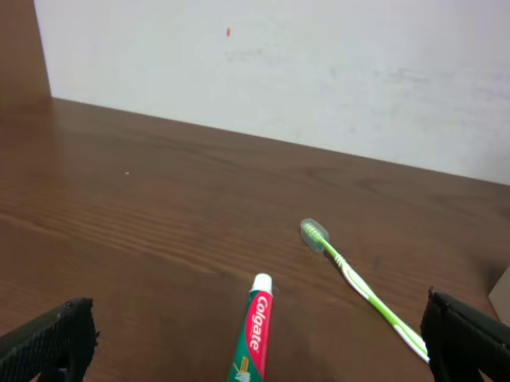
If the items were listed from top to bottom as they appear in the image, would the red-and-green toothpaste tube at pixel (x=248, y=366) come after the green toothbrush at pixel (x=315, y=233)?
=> yes
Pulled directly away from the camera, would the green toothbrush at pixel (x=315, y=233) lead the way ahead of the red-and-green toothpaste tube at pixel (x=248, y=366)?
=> yes
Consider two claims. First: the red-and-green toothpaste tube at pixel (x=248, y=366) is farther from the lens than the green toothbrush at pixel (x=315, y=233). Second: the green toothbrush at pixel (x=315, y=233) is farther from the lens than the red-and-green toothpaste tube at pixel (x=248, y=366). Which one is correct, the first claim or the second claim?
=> the second claim
